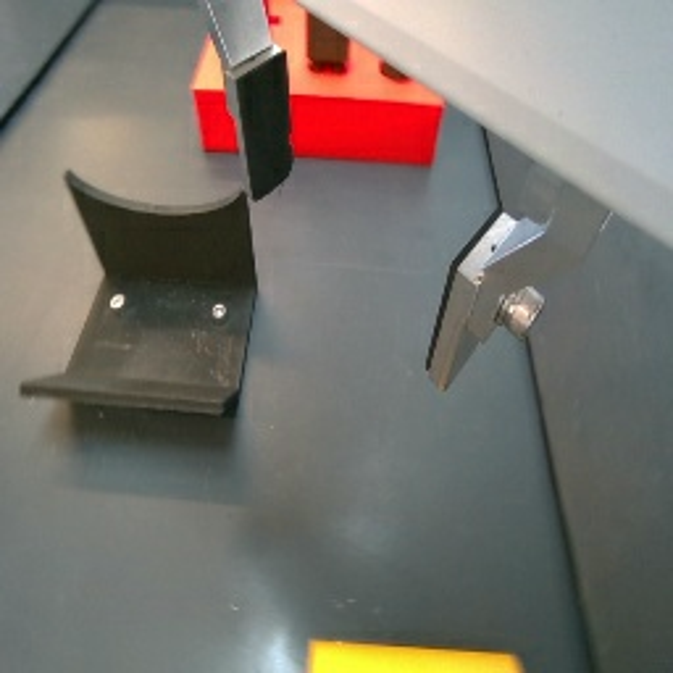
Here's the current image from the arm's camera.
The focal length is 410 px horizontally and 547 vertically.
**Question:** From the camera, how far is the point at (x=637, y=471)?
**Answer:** 0.219 metres

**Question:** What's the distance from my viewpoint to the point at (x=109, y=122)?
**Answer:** 0.425 metres

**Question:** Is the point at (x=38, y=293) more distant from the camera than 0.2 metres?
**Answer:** yes

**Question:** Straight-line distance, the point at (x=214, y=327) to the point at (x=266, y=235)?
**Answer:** 0.088 metres

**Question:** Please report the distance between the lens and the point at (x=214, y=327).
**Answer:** 0.297 metres

